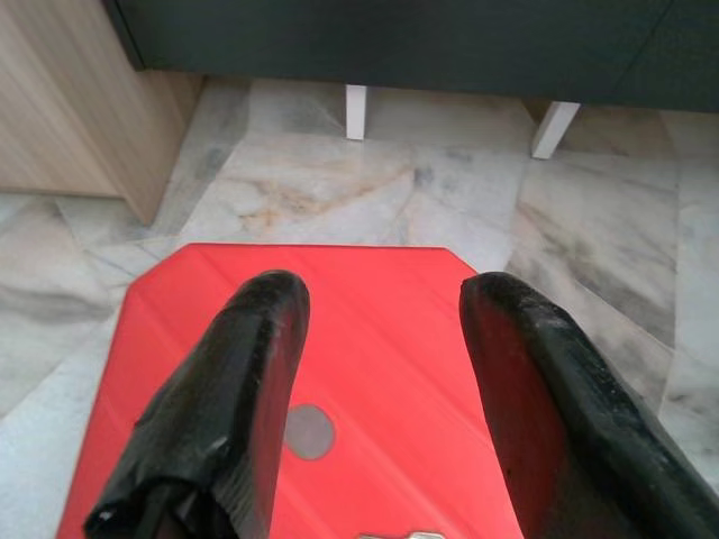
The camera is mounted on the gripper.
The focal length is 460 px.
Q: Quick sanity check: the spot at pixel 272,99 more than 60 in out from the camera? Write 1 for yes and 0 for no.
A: 0
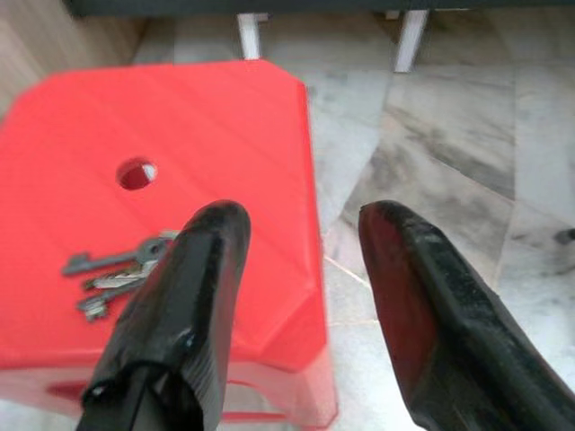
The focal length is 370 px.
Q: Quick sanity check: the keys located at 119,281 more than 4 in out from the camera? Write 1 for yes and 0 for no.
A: 1
